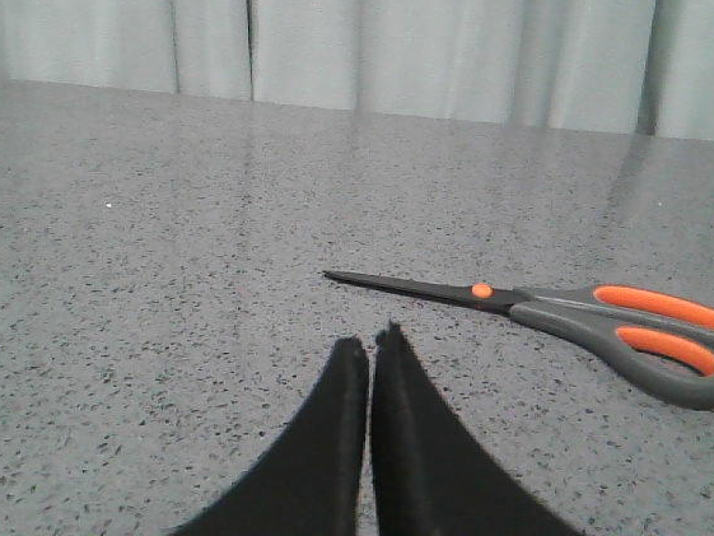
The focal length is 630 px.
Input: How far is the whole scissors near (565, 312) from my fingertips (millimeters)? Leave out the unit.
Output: 206
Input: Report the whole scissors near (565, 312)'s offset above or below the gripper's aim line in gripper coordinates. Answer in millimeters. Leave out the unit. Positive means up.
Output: -81
